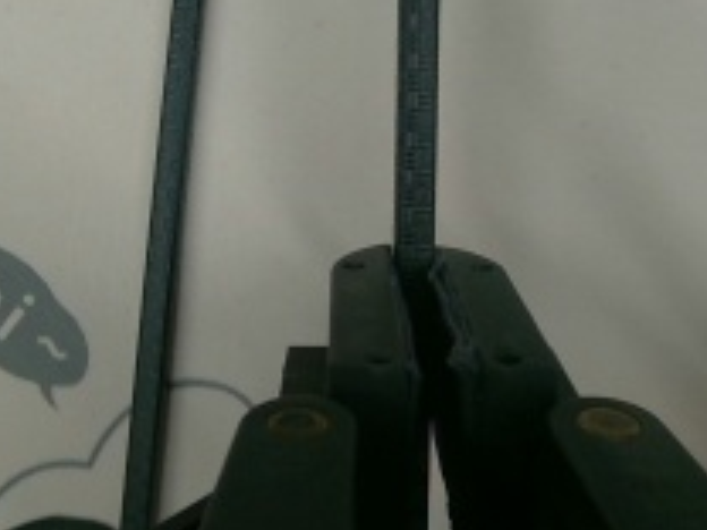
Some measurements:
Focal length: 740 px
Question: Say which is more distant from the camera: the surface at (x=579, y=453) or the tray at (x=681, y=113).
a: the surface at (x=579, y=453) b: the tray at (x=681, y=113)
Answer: b

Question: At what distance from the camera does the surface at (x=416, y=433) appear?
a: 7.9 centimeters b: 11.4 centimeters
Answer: a

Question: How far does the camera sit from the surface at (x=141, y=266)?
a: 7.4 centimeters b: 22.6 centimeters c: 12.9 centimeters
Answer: c

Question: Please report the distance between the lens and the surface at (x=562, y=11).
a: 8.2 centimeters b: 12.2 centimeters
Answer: b

